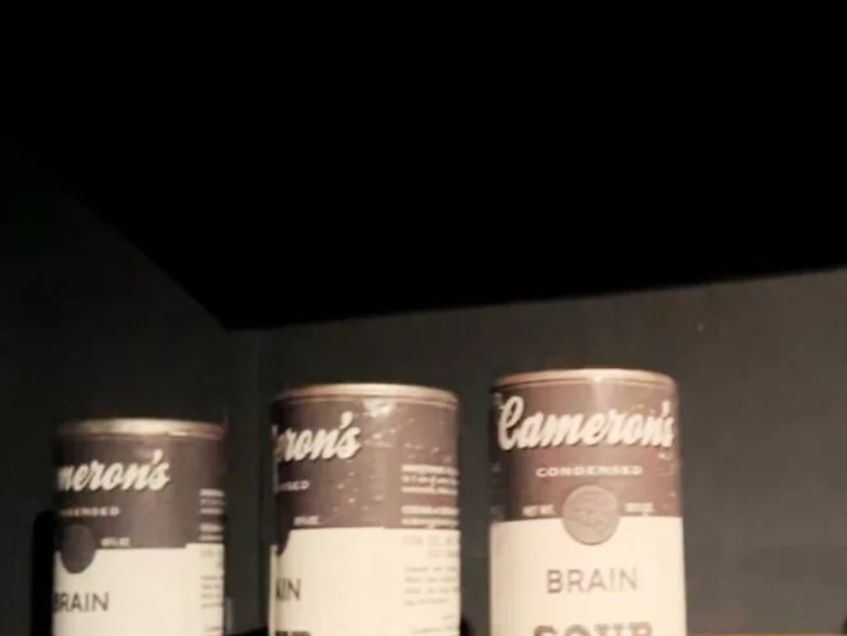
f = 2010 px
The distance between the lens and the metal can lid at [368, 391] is 69.3 centimeters.
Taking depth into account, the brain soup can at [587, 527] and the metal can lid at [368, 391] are 9.2 centimeters apart.
